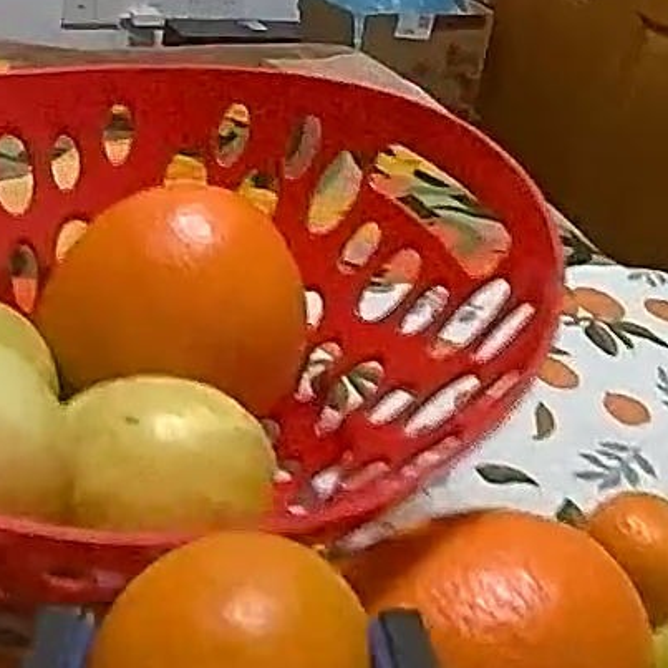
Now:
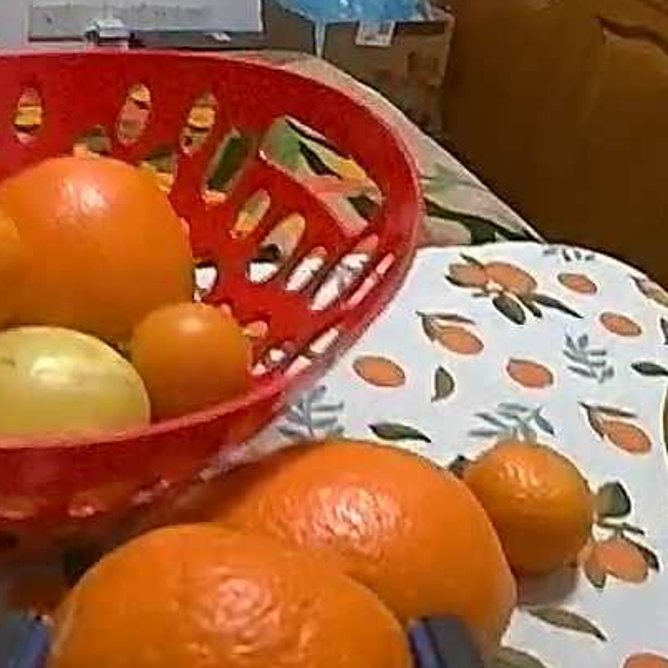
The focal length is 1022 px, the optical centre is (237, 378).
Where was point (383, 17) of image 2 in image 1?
[423, 10]
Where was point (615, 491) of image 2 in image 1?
out of view
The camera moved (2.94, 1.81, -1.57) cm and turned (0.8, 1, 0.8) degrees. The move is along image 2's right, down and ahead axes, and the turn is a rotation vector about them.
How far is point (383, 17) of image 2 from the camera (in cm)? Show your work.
Same point in image 1: (423, 10)
Lens distortion: too large to triangulate
Depth by eye ~ 190.4 cm
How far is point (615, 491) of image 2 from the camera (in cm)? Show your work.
Same point in image 1: out of view, so can't triangulate
Depth by eye ~ 35.2 cm
